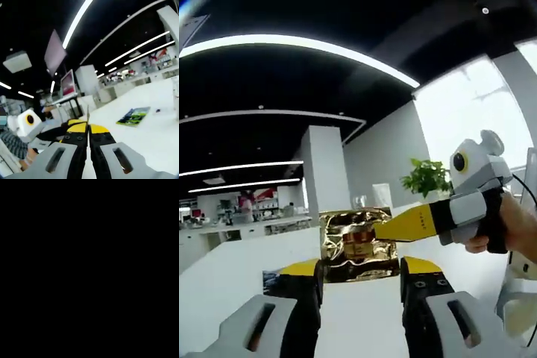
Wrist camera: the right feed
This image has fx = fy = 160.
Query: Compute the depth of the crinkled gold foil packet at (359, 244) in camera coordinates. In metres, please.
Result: 0.116m.
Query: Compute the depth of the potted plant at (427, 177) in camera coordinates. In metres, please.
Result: 0.952m.
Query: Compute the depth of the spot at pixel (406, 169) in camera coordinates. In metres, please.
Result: 2.790m.
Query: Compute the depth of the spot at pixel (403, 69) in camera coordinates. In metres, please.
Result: 2.054m.
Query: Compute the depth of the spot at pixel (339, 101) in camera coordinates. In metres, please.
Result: 2.702m.
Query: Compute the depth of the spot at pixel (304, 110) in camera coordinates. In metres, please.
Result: 2.606m.
